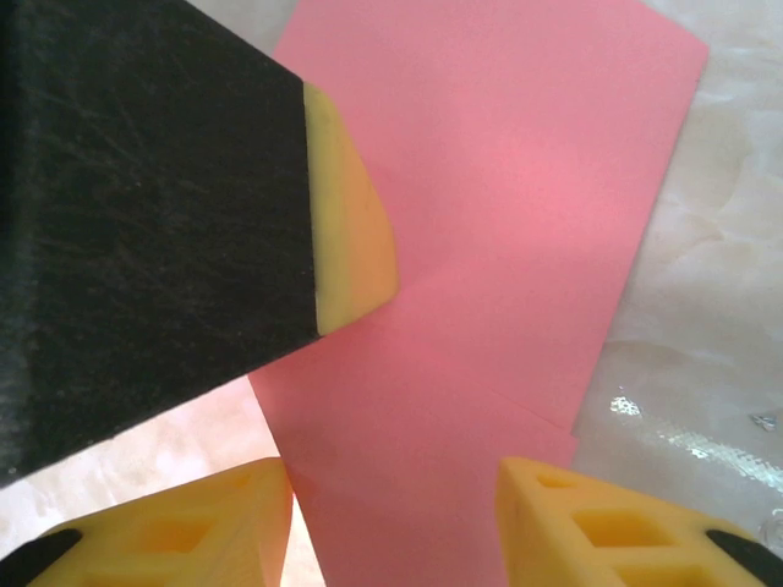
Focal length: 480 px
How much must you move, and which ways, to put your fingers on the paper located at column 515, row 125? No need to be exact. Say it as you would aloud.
three centimetres to the right, six centimetres up and seven centimetres forward
